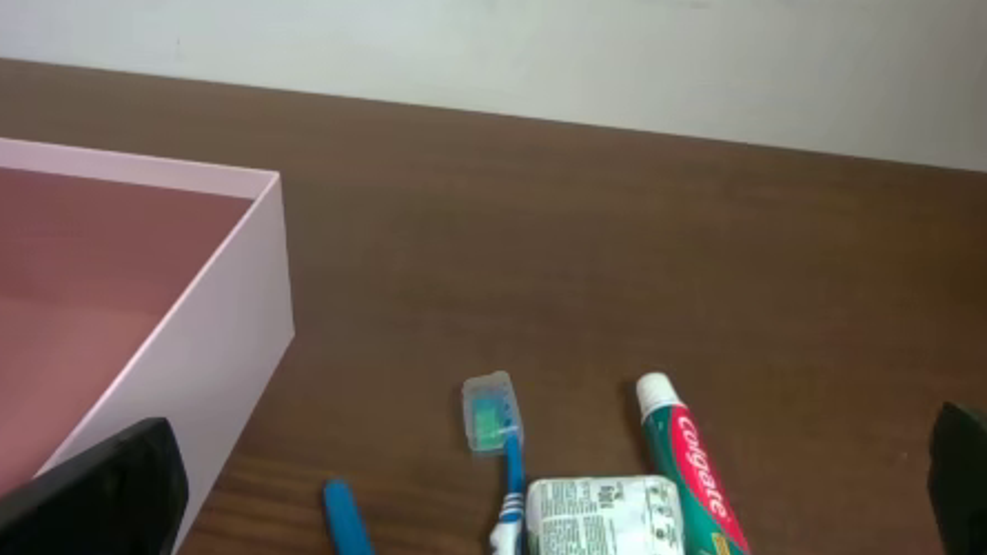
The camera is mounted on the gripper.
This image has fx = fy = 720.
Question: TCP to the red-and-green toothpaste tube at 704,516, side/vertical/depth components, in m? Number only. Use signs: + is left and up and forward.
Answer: -0.065, -0.148, 0.121

